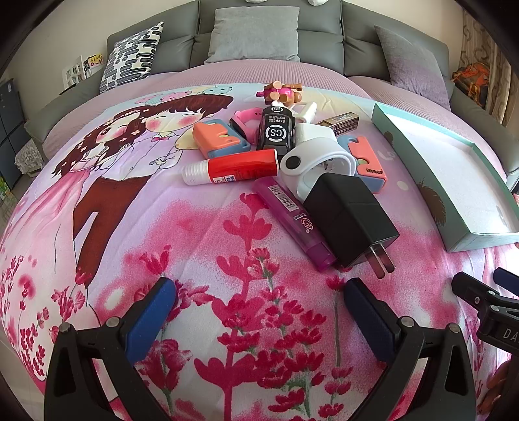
**Tearing strips off a print of this image starting at its bottom, which of the black charger located at (357, 230) or the red glue stick located at (246, 165) is torn away first?
A) the black charger
B) the red glue stick**
A)

**If you're looking at the black charger located at (357, 230) in the image and want to look at the red glue stick located at (246, 165) next, which way do you shift your gaze, right or left?
A) left
B) right**
A)

**Listing them right to left as the camera sees them, which should I name first, the red glue stick located at (246, 165) or the black charger located at (357, 230)?
A) the red glue stick
B) the black charger**
B)

**After exchanging the positions of the red glue stick located at (246, 165) and the black charger located at (357, 230), would the camera see the black charger located at (357, 230) as the nearer of the two?
A) no
B) yes**
A)

**Using the usual image convention with the origin at the top-left corner, which has a greater row index: the red glue stick located at (246, 165) or the black charger located at (357, 230)?
A) the black charger
B) the red glue stick**
A)

